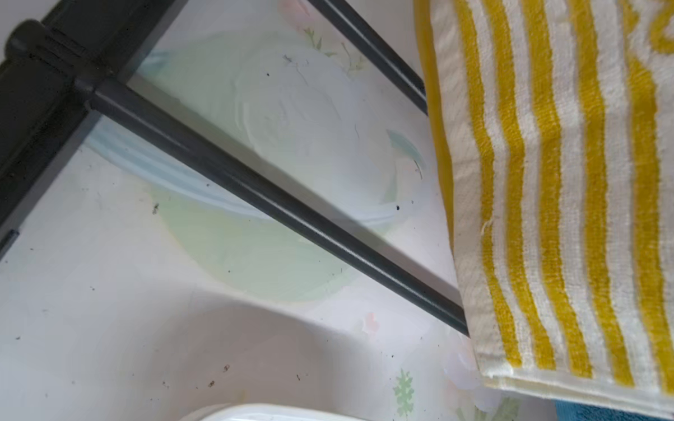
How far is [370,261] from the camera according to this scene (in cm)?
29.5

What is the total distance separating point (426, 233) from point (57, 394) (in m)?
0.278

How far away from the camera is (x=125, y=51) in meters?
0.248

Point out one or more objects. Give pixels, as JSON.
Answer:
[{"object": "white tray", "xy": [285, 410]}]

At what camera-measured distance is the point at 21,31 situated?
0.688 ft

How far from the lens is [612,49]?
0.341 feet

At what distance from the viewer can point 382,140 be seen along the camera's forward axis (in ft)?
1.135

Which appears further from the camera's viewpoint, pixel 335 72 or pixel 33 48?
pixel 335 72

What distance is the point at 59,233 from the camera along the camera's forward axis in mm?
228

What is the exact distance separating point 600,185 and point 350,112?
24.9cm

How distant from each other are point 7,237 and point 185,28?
0.158 metres

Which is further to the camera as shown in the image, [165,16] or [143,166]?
[165,16]

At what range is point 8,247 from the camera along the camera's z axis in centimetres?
21.5

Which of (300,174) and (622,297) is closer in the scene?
(622,297)

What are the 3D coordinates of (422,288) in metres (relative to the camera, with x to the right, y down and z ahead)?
(0.076, 0.065, 0.321)

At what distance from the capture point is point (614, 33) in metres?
0.103

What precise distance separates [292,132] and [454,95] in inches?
6.97

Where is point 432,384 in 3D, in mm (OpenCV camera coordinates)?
(88, 150, 324)
